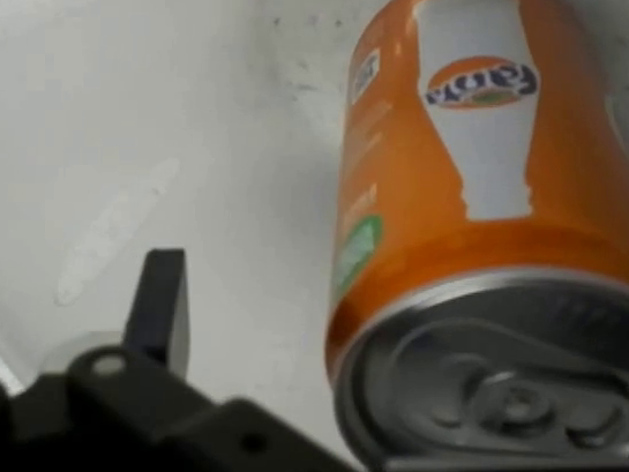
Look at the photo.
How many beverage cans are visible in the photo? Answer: There is one beverage can visible.
Any idea how far the can at 489,135 is from the spot at 40,88? Use inches. Answer: 3.3 inches
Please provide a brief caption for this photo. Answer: Orange Fanta can on a white surface
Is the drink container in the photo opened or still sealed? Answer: The drink container appears to be still sealed.
